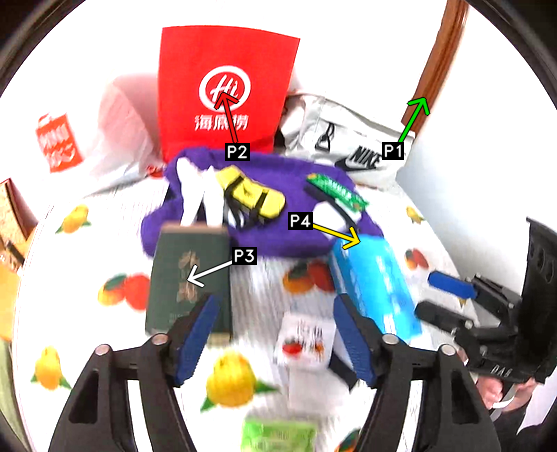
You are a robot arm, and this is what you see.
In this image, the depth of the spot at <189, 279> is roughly 181 mm.
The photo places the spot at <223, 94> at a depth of 287 mm.
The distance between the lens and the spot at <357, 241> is 269 mm.
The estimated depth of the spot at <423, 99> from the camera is 456 mm.
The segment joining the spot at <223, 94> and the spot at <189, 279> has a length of 298 mm.
